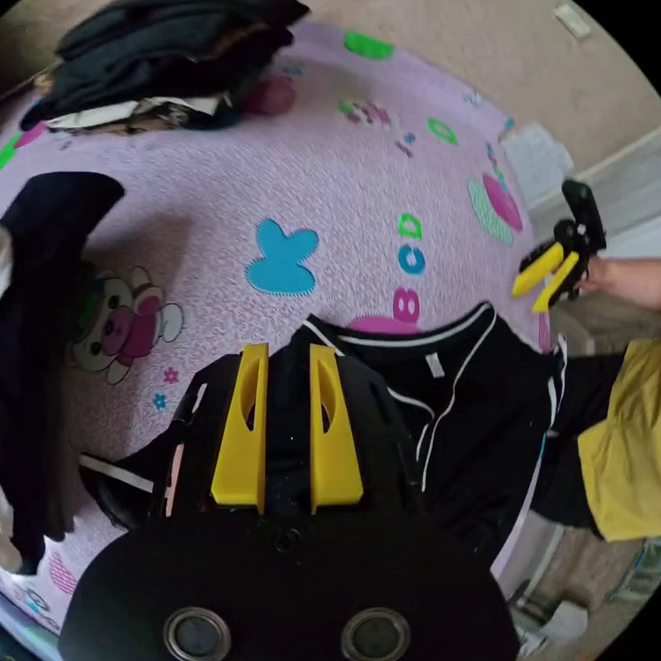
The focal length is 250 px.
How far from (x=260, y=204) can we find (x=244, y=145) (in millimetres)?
113

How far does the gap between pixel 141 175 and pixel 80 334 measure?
0.699ft

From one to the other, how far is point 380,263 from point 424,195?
169 millimetres

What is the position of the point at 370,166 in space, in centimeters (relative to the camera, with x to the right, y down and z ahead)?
(6.6, -24.9, 33.5)

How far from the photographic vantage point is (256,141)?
28.5cm

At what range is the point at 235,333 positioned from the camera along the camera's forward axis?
0.773 feet

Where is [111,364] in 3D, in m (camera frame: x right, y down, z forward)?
(-0.221, 0.030, 0.188)

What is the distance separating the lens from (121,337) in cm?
19.6

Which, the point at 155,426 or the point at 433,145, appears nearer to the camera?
the point at 155,426

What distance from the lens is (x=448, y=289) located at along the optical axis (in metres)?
0.33

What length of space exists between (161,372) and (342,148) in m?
0.39

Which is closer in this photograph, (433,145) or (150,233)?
(150,233)

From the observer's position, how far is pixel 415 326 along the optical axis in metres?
0.30

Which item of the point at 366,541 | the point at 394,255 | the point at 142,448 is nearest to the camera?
the point at 366,541

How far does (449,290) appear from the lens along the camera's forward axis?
13.15 inches

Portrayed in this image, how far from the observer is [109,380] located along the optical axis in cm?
18.4

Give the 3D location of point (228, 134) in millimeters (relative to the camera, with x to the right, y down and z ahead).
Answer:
(-134, -286, 274)

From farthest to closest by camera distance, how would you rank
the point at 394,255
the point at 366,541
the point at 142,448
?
the point at 394,255
the point at 142,448
the point at 366,541

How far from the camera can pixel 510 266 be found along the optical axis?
0.40m

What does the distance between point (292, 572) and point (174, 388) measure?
0.23 meters

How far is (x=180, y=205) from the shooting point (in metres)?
0.24

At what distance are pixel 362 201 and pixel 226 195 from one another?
0.17m
